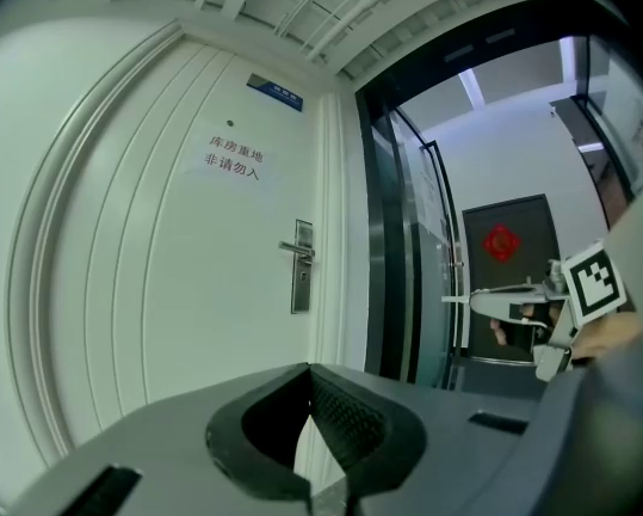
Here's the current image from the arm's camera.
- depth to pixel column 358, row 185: 92.9 cm
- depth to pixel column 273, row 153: 64.6 cm
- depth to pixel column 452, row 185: 339.1 cm
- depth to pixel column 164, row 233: 37.4 cm
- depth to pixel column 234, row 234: 50.3 cm
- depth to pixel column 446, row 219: 143.7 cm
